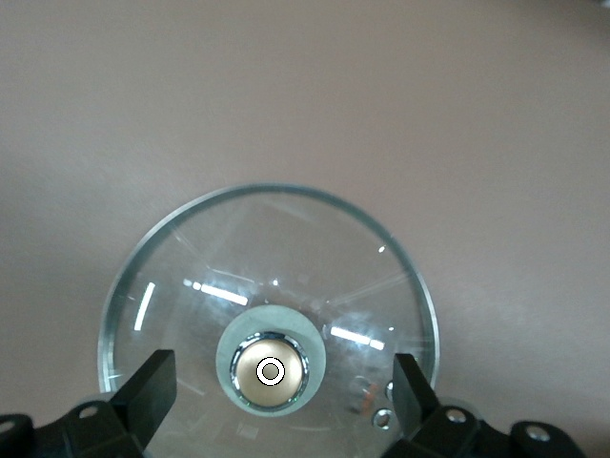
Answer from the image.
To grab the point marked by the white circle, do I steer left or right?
Left
